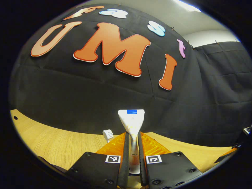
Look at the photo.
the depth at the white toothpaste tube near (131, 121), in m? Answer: 0.131 m
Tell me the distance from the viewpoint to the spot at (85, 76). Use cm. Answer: 34.7 cm
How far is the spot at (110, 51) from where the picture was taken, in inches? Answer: 14.8 in
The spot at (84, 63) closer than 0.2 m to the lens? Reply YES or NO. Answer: NO
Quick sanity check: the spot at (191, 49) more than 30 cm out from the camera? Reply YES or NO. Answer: YES
